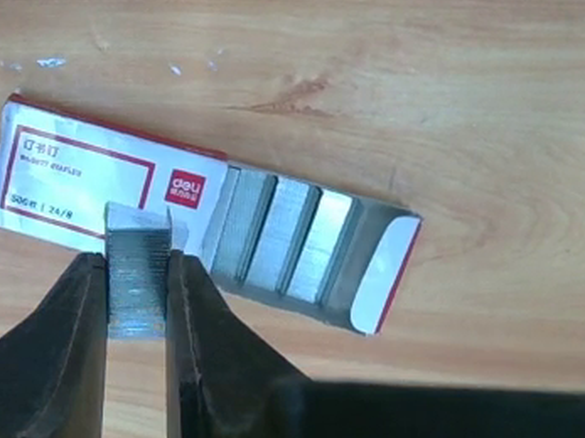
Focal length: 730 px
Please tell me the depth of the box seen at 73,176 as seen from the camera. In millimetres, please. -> The depth of the box seen at 73,176 is 206 millimetres.
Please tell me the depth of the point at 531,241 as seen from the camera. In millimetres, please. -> The depth of the point at 531,241 is 235 millimetres.
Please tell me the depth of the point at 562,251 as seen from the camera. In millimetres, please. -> The depth of the point at 562,251 is 236 millimetres.
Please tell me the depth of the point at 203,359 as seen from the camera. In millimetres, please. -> The depth of the point at 203,359 is 92 millimetres.
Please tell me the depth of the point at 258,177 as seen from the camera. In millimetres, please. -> The depth of the point at 258,177 is 215 millimetres.
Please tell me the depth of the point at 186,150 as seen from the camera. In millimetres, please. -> The depth of the point at 186,150 is 208 millimetres.
